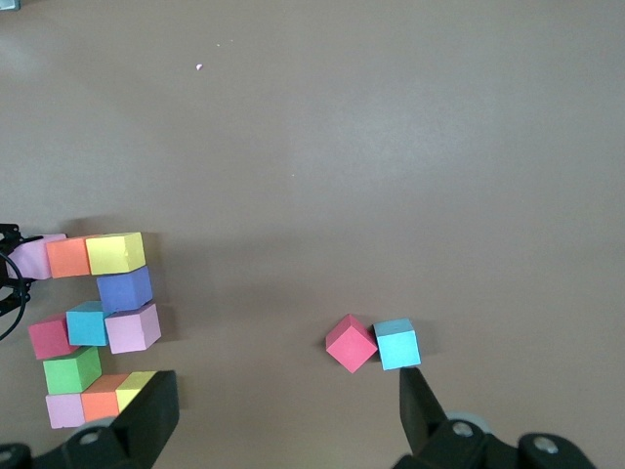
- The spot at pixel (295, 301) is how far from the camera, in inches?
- The camera is 25.8 in from the spot at pixel (295, 301).
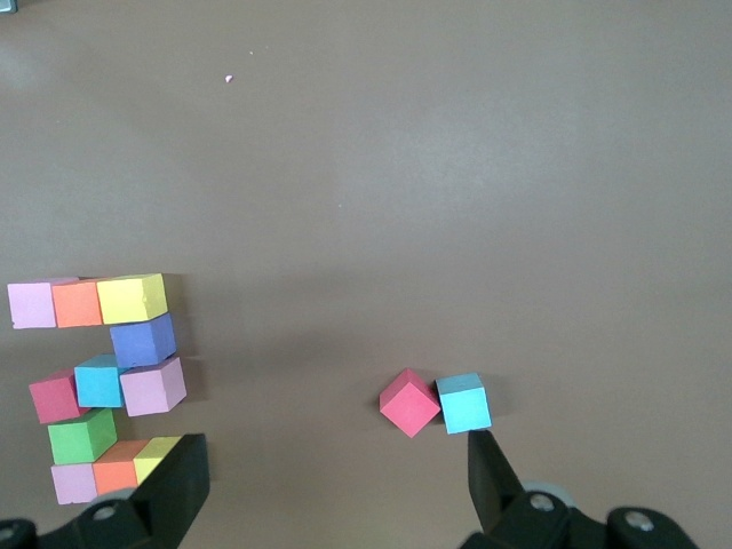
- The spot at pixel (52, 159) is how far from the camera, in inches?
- The camera is 24.8 in from the spot at pixel (52, 159).
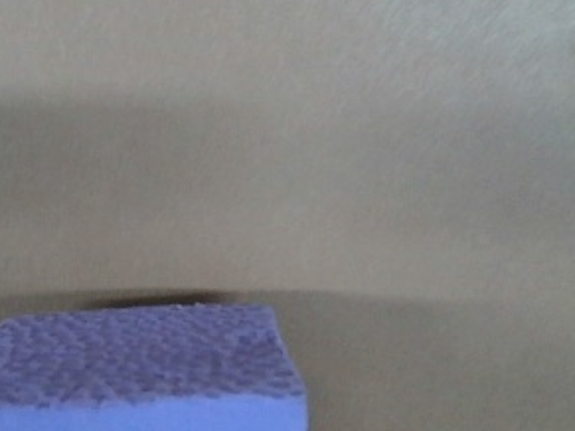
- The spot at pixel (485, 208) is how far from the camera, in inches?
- The camera is 7.5 in from the spot at pixel (485, 208).
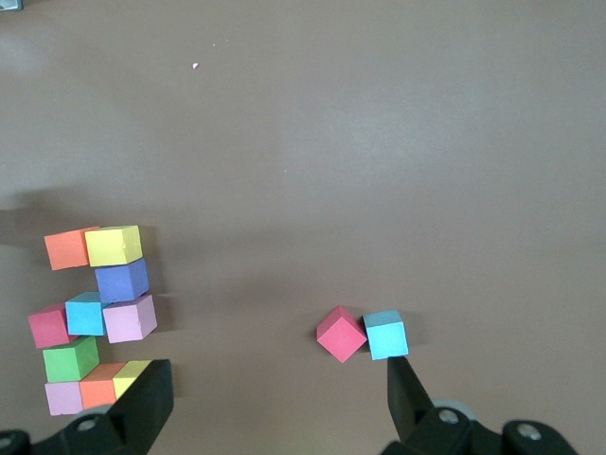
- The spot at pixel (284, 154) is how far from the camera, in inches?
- The camera is 24.6 in from the spot at pixel (284, 154).
